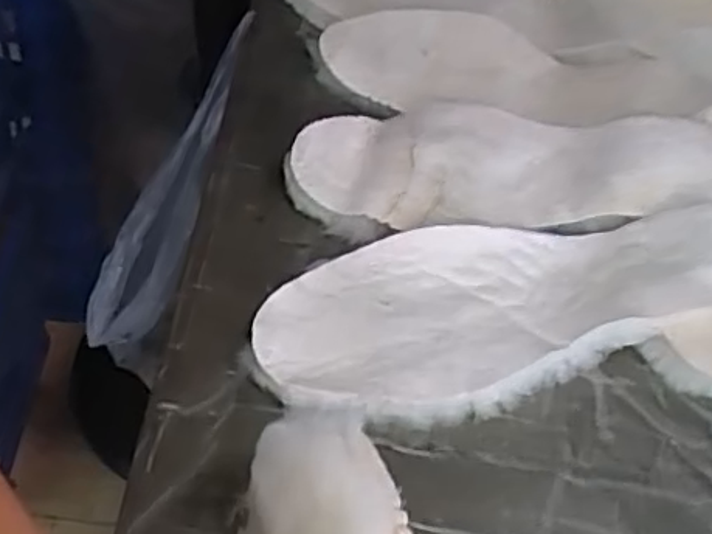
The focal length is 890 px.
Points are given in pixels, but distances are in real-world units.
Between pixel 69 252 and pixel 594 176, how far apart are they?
0.815 metres

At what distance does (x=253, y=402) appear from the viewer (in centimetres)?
41.0

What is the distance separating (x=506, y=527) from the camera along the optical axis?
39.4 cm

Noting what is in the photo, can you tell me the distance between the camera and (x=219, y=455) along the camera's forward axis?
1.275 ft

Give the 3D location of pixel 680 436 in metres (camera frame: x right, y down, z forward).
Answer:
(0.159, 0.083, 0.442)

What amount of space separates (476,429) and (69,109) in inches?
30.07

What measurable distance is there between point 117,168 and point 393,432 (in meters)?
0.727

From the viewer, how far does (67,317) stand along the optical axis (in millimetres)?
1272

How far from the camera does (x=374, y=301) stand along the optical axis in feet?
1.445

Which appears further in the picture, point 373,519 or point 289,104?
point 289,104

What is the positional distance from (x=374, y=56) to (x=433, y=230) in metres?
0.140

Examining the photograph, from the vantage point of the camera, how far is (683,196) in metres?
0.513

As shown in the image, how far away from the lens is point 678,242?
49.4cm

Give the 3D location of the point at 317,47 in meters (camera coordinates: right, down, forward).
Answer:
(-0.025, -0.139, 0.561)

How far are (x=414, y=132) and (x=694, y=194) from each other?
163 millimetres

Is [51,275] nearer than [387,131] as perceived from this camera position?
No

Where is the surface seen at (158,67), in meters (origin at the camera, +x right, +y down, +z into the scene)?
(-0.213, -0.215, 0.954)

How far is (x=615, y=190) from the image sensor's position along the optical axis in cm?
51.1

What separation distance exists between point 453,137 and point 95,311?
0.933 feet

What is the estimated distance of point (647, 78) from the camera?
0.584m

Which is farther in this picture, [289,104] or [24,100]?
[24,100]

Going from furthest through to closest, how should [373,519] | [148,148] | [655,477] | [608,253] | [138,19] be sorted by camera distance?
[148,148]
[138,19]
[608,253]
[655,477]
[373,519]

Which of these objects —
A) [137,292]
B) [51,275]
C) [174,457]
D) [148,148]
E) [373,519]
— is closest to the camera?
[373,519]
